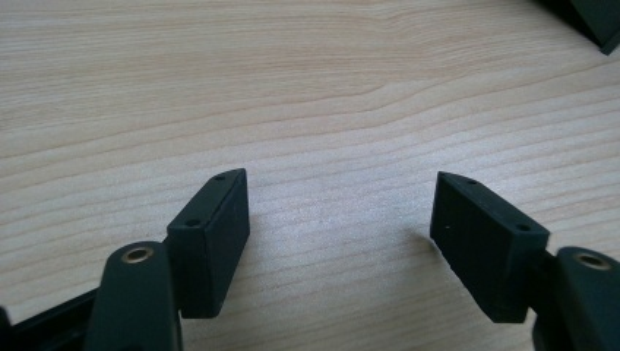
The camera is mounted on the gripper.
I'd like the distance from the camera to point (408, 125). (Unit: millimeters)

It's about 136mm away.

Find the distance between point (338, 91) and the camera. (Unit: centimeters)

Estimated at 14.4cm.

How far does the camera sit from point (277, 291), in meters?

About 0.101m.

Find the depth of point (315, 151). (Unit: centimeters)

It's about 12.8cm away.

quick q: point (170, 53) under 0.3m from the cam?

Yes.

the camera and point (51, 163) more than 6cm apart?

Yes.

